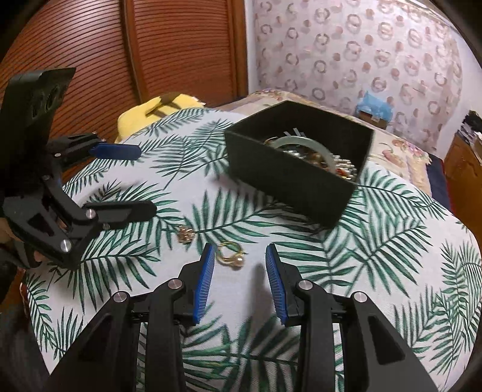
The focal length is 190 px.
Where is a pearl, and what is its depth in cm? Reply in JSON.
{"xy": [230, 254], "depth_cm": 14.4}
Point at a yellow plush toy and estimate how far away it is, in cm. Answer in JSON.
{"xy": [157, 112], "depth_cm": 58.0}
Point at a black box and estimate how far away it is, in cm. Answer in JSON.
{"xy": [289, 181], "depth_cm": 15.0}
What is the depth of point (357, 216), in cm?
15.7
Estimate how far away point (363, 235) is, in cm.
14.4
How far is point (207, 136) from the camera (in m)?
0.28
